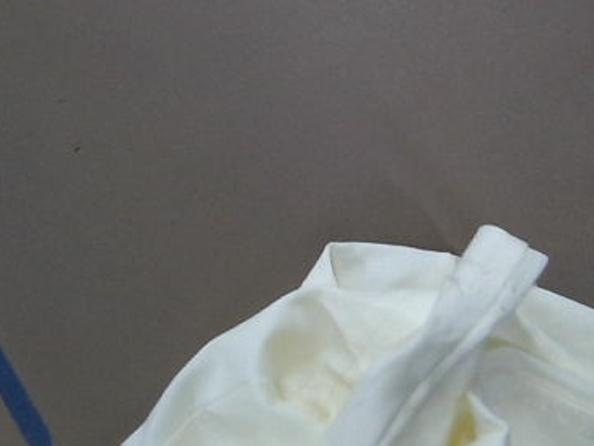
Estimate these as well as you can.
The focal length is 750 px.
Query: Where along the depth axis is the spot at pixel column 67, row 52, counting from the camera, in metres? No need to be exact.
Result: 0.31
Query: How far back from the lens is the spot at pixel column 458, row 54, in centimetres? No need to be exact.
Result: 28
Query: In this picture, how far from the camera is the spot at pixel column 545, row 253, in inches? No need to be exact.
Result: 11
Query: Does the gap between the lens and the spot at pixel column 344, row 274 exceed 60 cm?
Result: No
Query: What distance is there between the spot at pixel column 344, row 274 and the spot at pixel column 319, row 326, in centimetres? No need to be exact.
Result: 2
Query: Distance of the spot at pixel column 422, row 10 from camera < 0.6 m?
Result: Yes
